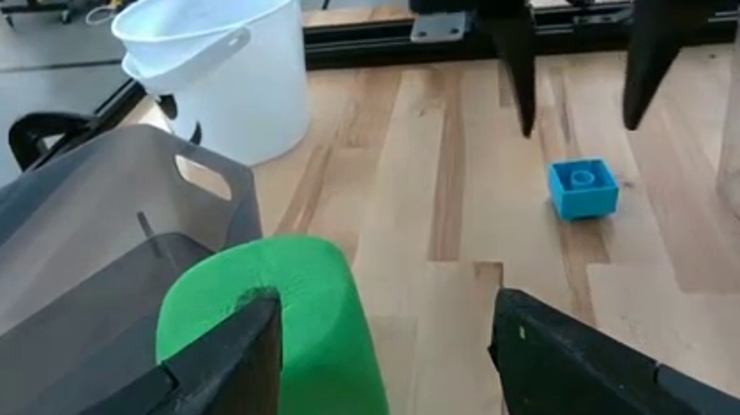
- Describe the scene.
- Black gripper fingers reach over a light wooden tabletop, with a green rounded block near the lower left and a small blue block toward the right. A translucent grey bin and a white bucket stand on the left. More dark, pointed gripper fingers hang down from the top.
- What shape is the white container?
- It is a round bucket that looks slightly wider at the top.
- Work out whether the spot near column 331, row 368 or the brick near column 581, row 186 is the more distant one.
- the brick
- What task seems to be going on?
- A robot seems to be picking up or moving objects on a wooden table.
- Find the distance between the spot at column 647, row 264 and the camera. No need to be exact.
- approximately 31 centimetres
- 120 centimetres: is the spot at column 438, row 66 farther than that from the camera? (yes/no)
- no
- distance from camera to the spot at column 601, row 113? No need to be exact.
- approximately 44 centimetres
